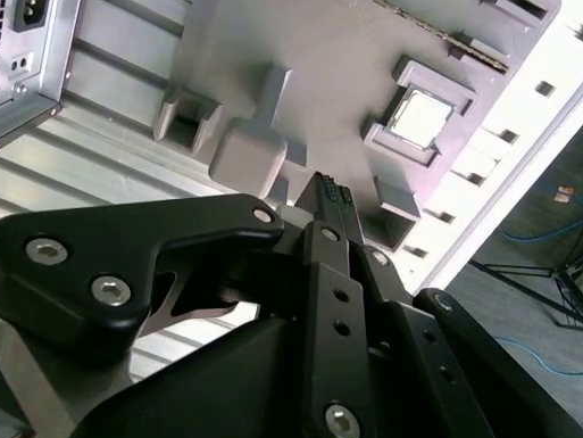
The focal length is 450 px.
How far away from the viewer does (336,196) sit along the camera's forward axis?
0.156 m

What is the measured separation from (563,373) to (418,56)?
179.2cm

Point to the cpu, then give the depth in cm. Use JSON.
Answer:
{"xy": [421, 117], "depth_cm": 31.6}

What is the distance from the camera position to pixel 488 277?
1447 millimetres

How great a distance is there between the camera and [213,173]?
205 mm

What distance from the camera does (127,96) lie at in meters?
0.336

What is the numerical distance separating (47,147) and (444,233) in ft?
1.102

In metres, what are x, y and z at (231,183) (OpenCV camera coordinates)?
(-0.028, -0.016, 0.207)

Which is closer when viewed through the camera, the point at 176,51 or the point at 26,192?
the point at 176,51

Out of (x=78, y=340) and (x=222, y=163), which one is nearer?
(x=78, y=340)

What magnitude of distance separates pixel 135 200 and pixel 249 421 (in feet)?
1.124

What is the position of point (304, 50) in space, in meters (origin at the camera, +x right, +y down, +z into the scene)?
(0.009, -0.115, 0.310)

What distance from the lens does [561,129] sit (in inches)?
13.22

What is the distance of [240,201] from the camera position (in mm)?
116

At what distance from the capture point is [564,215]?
1330 mm

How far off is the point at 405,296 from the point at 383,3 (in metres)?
0.228

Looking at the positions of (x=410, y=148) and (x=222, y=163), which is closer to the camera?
(x=222, y=163)

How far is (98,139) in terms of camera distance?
0.355m
